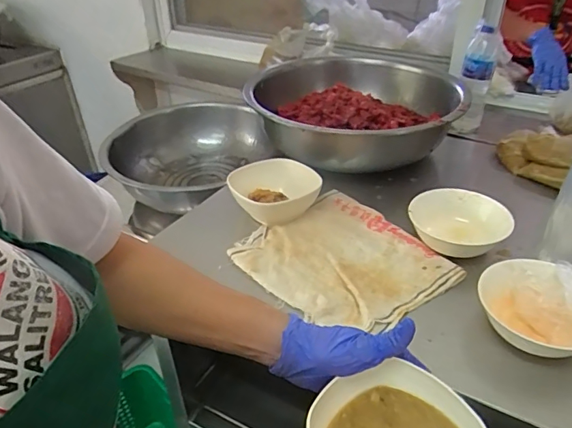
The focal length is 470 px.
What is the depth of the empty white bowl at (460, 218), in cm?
67.4
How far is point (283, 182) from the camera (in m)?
0.708
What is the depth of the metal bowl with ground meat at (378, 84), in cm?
91.2
